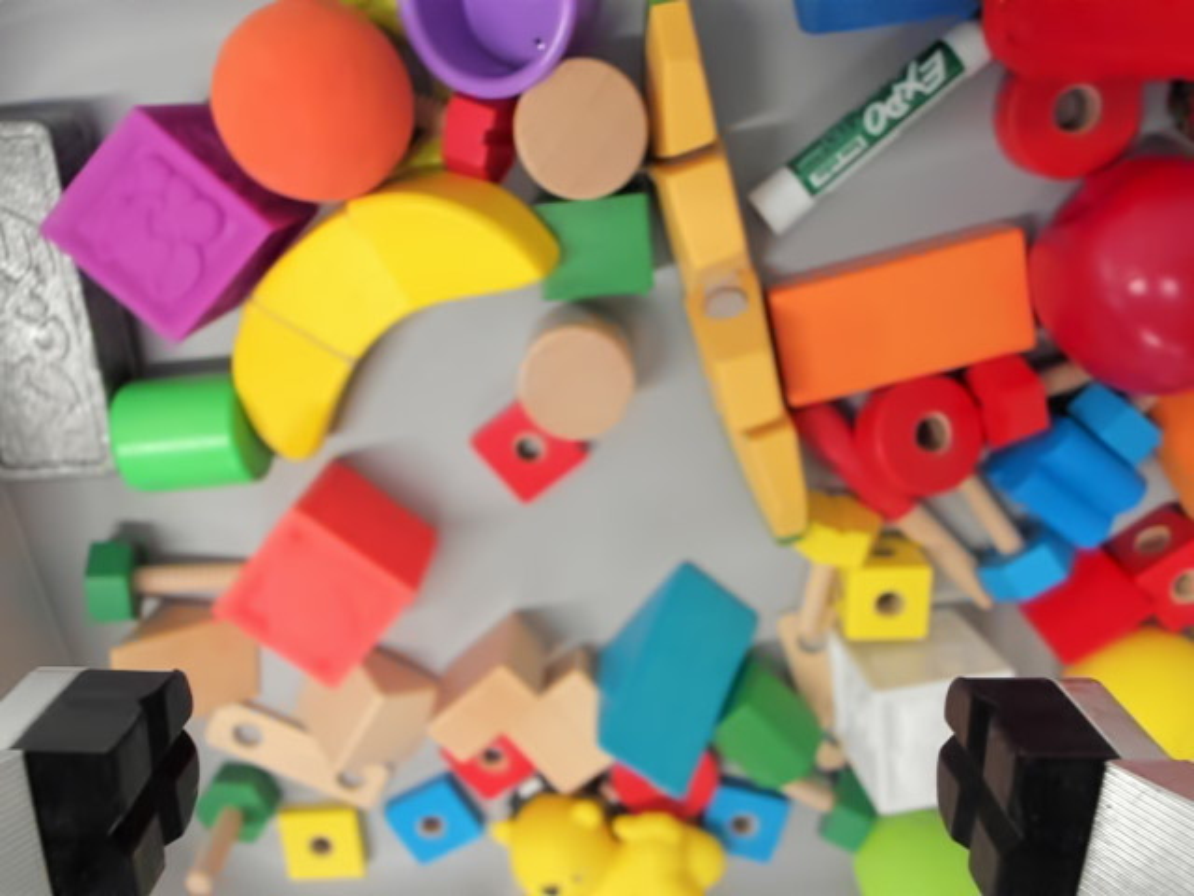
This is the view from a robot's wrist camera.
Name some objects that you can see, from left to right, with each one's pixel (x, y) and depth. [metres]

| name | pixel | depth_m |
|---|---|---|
| purple cube | [161, 215] | 0.308 |
| green cylinder block | [194, 432] | 0.347 |
| orange ball | [312, 99] | 0.281 |
| red cube block | [342, 564] | 0.350 |
| yellow curved block | [411, 245] | 0.309 |
| orange rectangular block | [497, 680] | 0.375 |
| red cube block | [500, 768] | 0.429 |
| red cube block | [527, 458] | 0.384 |
| yellow toy bear | [558, 844] | 0.414 |
| orange rectangular block | [558, 736] | 0.409 |
| red cube block | [631, 790] | 0.424 |
| teal wooden block | [666, 678] | 0.382 |
| green marker | [788, 195] | 0.336 |
| white cube | [888, 697] | 0.362 |
| orange rectangular block | [935, 307] | 0.348 |
| red cube block | [1012, 400] | 0.350 |
| red cube block | [1099, 605] | 0.382 |
| red ball | [1112, 273] | 0.306 |

